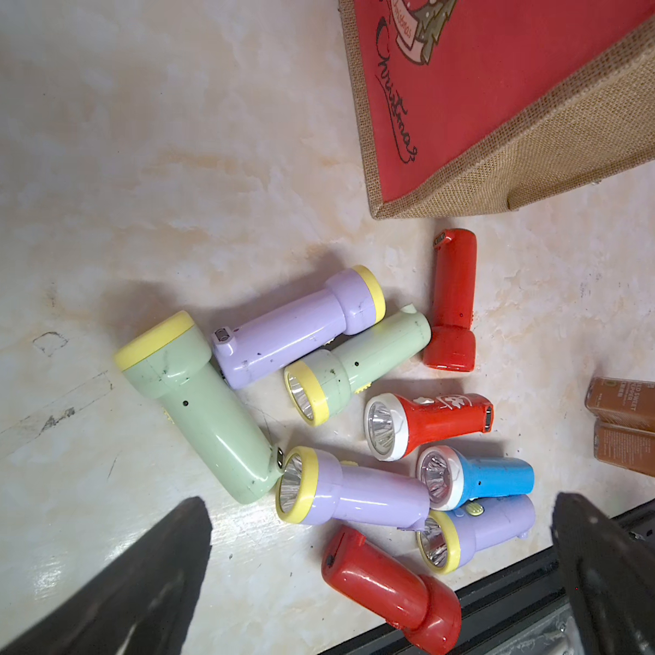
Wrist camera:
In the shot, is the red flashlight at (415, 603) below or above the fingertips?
Below
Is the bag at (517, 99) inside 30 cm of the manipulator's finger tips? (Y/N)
Y
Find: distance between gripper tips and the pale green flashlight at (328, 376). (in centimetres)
15.9 cm
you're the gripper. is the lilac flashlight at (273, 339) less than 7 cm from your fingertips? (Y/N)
N
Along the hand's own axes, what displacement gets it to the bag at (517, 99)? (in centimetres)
Right 7.5 cm, up 9.6 cm, forward 16.4 cm
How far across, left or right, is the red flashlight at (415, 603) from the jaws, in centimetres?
Right 2.9 cm
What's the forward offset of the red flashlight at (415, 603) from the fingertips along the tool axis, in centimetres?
9.6 cm
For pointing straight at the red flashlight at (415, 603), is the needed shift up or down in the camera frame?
Down
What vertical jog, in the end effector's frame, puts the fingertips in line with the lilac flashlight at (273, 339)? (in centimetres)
Down 3.5 cm
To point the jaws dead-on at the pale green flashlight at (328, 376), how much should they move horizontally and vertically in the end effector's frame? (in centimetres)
Left 3.4 cm, down 6.0 cm
